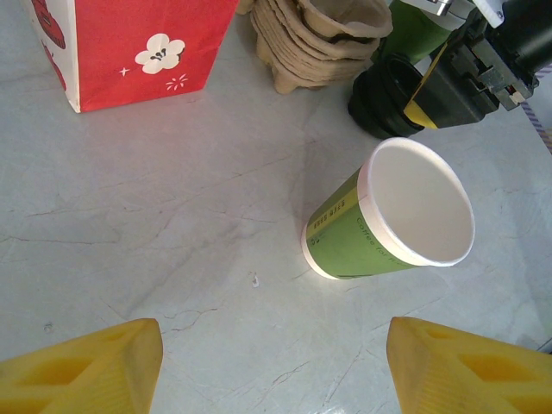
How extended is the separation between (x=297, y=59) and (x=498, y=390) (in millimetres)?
284

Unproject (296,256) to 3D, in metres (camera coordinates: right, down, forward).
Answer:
(0.021, 0.041, 0.287)

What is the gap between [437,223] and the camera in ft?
0.774

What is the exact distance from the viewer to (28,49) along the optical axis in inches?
10.18

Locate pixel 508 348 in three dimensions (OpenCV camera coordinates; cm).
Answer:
(5.0, 3.0, 7.0)

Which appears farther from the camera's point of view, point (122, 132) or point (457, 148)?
point (457, 148)

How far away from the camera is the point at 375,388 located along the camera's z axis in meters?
0.270

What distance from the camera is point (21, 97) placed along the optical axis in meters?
0.242

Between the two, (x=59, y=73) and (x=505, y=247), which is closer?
(x=59, y=73)

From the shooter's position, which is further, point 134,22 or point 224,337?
point 224,337

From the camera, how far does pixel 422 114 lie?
299 mm

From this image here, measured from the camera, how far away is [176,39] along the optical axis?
235mm

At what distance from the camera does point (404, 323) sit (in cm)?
8.4

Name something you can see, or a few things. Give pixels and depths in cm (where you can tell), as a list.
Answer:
- lidless cup [388, 220]
- red bag [129, 43]: 21.8 cm

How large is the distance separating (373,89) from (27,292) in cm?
34.2

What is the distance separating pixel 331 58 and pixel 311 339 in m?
0.233

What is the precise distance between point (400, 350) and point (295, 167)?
0.249 metres

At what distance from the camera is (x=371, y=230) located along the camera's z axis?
204 mm
